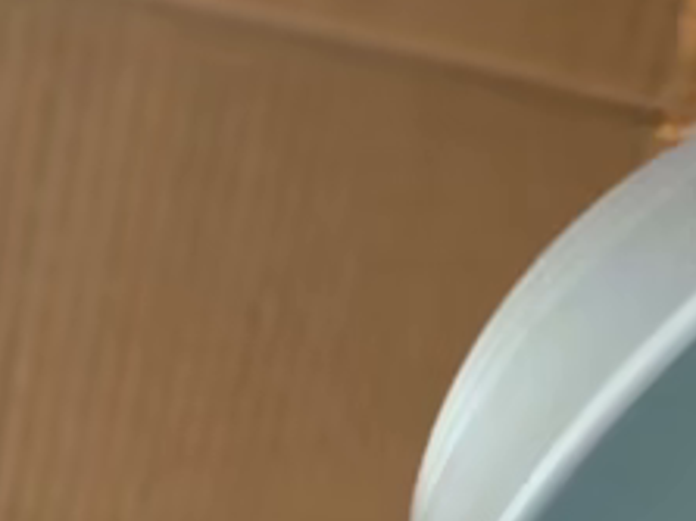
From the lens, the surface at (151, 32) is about 10.8 in away.
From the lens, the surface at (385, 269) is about 12.7 in away.
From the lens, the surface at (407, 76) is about 12.0 in away.
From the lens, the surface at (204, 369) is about 12.3 in away.
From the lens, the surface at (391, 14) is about 11.7 in away.
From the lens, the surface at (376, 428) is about 13.4 in away.
